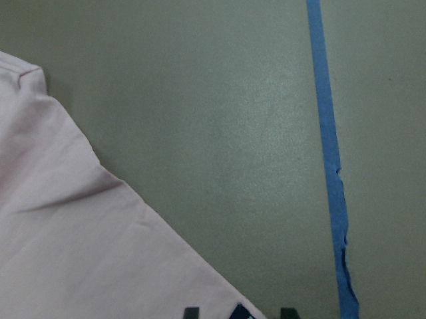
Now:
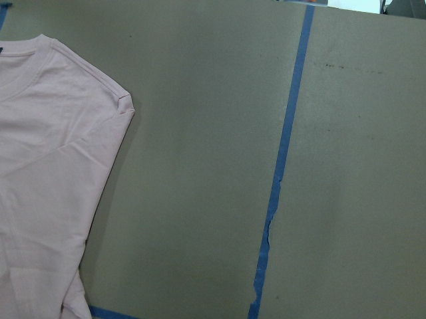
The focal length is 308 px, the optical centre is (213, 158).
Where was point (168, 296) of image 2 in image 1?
out of view
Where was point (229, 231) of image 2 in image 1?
[269, 286]
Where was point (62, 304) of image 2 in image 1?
out of view
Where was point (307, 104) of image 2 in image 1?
[341, 49]
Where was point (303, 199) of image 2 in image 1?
[386, 196]
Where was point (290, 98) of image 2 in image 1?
[313, 45]
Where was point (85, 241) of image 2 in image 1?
out of view
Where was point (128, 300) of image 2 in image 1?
out of view
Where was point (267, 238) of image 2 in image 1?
[346, 286]
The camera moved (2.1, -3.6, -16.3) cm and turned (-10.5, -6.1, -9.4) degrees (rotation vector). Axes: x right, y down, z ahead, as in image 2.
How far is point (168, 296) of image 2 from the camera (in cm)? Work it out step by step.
Match in image 1: out of view, so can't triangulate
Estimated depth ≈ 32.3 cm
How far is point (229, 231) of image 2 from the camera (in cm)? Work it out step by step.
Match in image 1: (269, 286)
Lens distortion: small
Corrected for the turn = (269, 286) rotated by (10.5, 6.1, 9.4) degrees = (283, 236)
Disparity in x = 283 - 229 = 54 px
Pixels from centre = 283 - 213 = 70 px
Depth = (focal length · move right - pixels from centre · move ahead) / disparity = (308 · 2.1 - 70 · (-16.3)) / 54 = (646.8 - (-1141)) / 54 = 1787.8 / 54 = 33.1 cm
